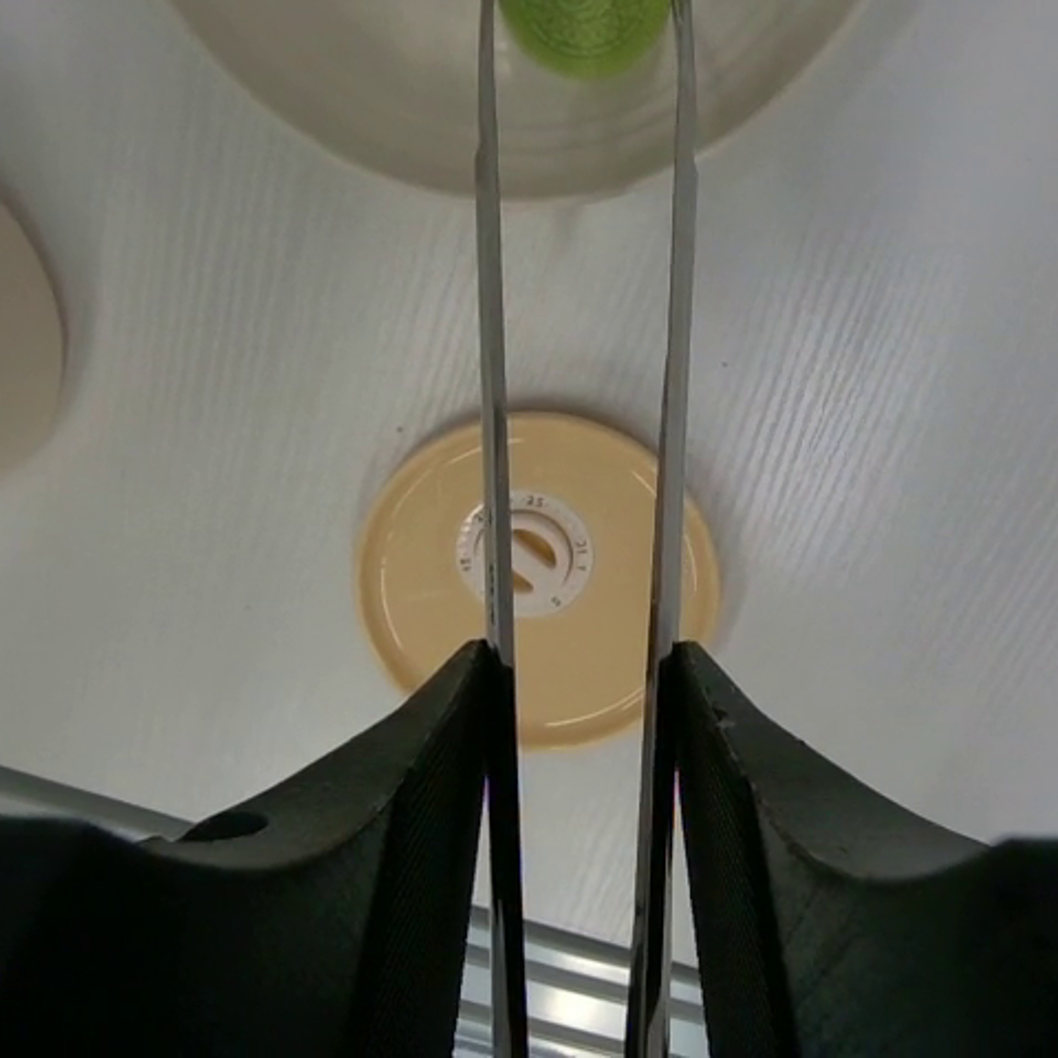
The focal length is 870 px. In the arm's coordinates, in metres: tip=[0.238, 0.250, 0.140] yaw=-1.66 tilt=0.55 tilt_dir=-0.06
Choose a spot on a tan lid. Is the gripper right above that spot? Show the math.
Tan lid: at (422, 596)
Spot straight below the gripper: (591, 479)
Offset right in the image ≈ -0.054 m
Offset up in the image ≈ -0.040 m
Image right, in the arm's axes = (cos(yaw), sin(yaw)) = (cos(-1.66), sin(-1.66)) = (-0.089, -0.996)
Image up, in the arm's axes = (-sin(yaw), cos(yaw)) = (0.996, -0.089)
Move = offset right · image right + offset up · image up = -0.054 · (-0.089, -0.996) + (-0.040) · (0.996, -0.089) = (-0.035, 0.057) m
Goal = tip + move = (0.238, 0.250) + (-0.035, 0.057) = (0.203, 0.307) m
Distance to move = √((-0.035)² + 0.057²) = 0.067 m
Lined up (within 0.02 m)? 0.067 ≥ 0.02, so no
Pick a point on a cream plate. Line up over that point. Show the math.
Cream plate: at (382, 100)
Spot straight below the gripper: (591, 479)
Offset right in the image ≈ -0.056 m
Offset up in the image ≈ 0.103 m
Image right, in the arm's axes = (cos(yaw), sin(yaw)) = (cos(-1.66), sin(-1.66)) = (-0.089, -0.996)
Image up, in the arm's axes = (-sin(yaw), cos(yaw)) = (0.996, -0.089)
Move = offset right · image right + offset up · image up = -0.056 · (-0.089, -0.996) + 0.103 · (0.996, -0.089) = (0.108, 0.047) m
Goal = tip + move = (0.238, 0.250) + (0.108, 0.047) = (0.346, 0.297) m
Distance to move = √(0.108² + 0.047²) = 0.118 m
Lined up already (within 0.02 m)? 0.118 ≥ 0.02, so no
